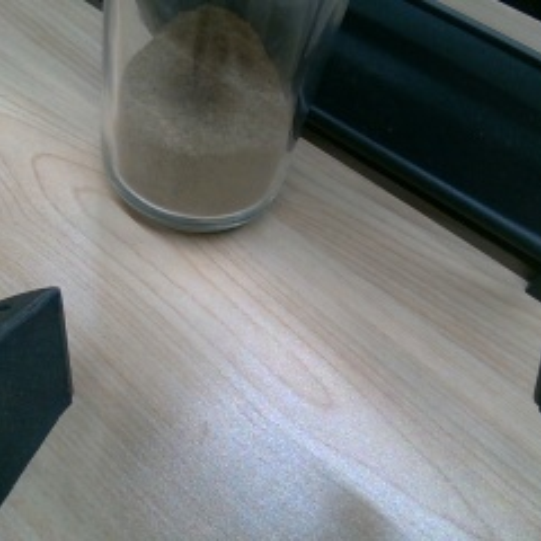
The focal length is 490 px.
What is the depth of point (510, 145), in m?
0.230
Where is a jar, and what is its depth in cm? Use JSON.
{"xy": [210, 61], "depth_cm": 11.5}
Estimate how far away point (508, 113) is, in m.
0.252
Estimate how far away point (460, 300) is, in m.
0.168
